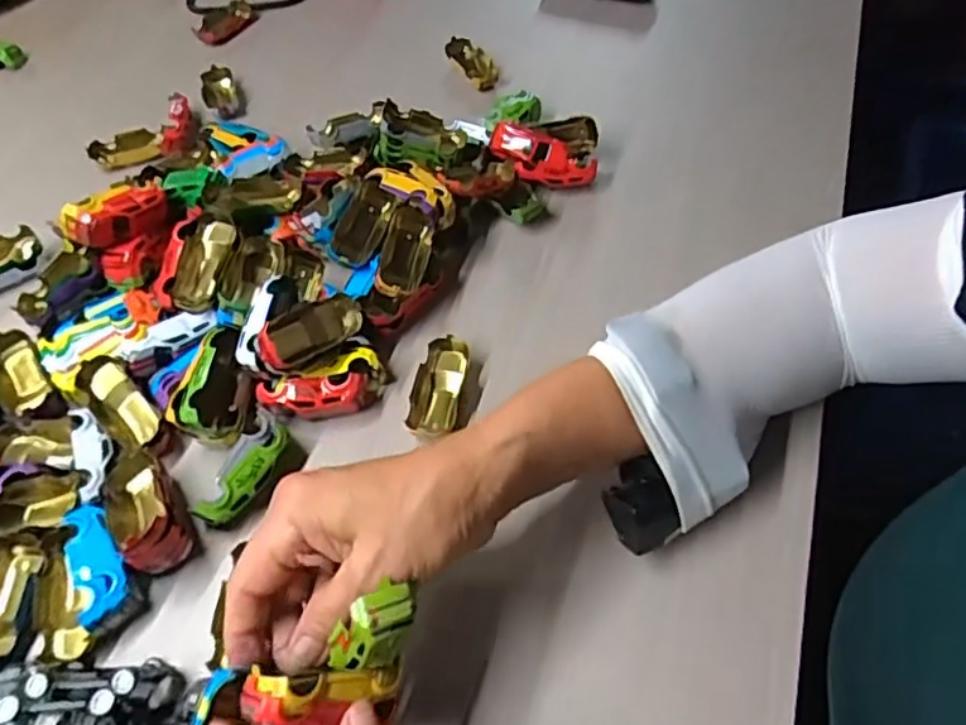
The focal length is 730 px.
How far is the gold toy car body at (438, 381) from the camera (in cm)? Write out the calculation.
Edge pixels: (449, 335), (429, 439)
Physical size ~ 6.4 cm
Size in pixels = sqrt((449 - 429)**2 + (439 - 335)**2) = 106 px
Depth = focal length * physical size / size in pixels = 730 * 6.4 / 106 = 44.1 cm
